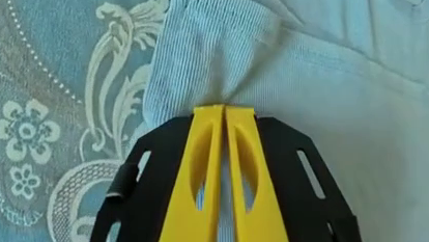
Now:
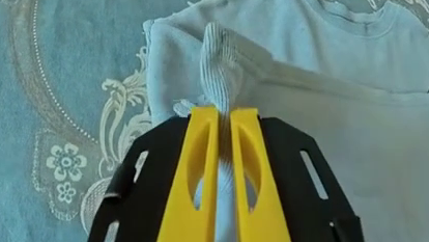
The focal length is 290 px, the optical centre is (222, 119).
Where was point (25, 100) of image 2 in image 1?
out of view
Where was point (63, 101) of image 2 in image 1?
[31, 28]
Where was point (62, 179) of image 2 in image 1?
[19, 159]
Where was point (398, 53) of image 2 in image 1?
out of view
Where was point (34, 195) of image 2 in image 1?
out of view
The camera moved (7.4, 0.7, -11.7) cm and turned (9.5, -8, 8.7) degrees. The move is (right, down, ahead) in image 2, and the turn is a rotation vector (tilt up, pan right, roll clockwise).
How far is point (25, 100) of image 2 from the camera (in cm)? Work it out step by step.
Match in image 1: out of view, so can't triangulate
Estimated depth ≈ 30.8 cm
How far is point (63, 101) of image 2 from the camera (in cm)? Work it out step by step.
Match in image 1: (31, 28)
Lens distortion: too large to triangulate
Estimated depth ≈ 32.4 cm
